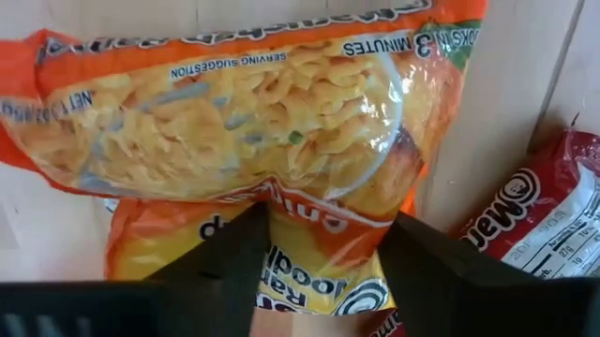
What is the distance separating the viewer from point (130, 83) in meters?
0.082

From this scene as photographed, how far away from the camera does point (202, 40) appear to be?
84mm

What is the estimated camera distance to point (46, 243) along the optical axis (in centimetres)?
14.2

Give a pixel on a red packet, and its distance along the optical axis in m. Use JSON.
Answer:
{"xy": [539, 225], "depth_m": 0.104}

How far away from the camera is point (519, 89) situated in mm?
108

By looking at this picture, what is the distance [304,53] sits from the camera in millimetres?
77

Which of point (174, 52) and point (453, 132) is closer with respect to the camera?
point (174, 52)

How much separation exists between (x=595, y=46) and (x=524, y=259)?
0.251 feet

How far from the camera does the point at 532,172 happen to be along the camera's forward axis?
0.108m

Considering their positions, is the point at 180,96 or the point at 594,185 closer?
the point at 180,96

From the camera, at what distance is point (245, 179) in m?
0.085

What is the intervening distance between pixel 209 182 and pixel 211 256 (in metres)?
0.026

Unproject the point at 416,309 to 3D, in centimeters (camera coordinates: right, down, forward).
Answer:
(3.0, 3.5, 7.5)

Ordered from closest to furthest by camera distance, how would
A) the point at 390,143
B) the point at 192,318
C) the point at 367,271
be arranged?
the point at 192,318 < the point at 390,143 < the point at 367,271

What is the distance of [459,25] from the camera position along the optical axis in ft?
0.243

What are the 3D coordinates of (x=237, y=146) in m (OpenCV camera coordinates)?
(-0.016, -0.006, 0.081)

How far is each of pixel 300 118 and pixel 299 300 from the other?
6.0 centimetres
